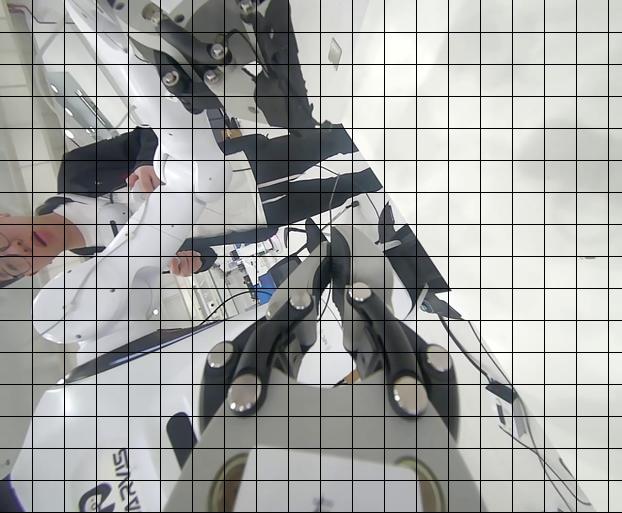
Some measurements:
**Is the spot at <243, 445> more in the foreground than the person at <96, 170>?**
Yep

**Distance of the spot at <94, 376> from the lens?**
About 28.0 centimetres

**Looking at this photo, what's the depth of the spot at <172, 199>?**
About 40.0 centimetres

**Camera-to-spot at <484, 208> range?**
About 31.1 centimetres

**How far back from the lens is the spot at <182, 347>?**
About 32.9 centimetres

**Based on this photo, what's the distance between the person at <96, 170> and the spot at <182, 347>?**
About 70.1 centimetres

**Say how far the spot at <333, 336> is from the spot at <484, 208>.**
About 32.0 centimetres

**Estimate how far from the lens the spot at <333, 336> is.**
About 39.4 centimetres

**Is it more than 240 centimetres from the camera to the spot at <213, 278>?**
Yep

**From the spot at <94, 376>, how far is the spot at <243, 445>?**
About 39.1 centimetres

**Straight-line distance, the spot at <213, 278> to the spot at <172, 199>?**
About 461.9 centimetres

